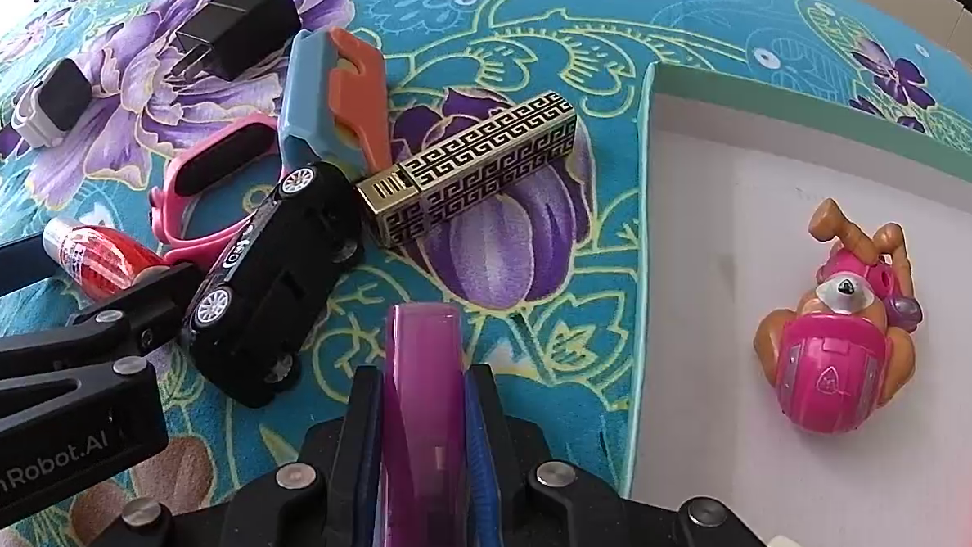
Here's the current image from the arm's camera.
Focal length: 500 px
What's the minimum gripper opening that fits around the gold patterned lighter at 425,189?
22 millimetres.
depth from camera for the translucent purple lighter at 425,477
A. 69 millimetres
B. 104 millimetres
B
How far into the scene is the gold patterned lighter at 425,189, counting from the camera?
A. 81 millimetres
B. 148 millimetres
B
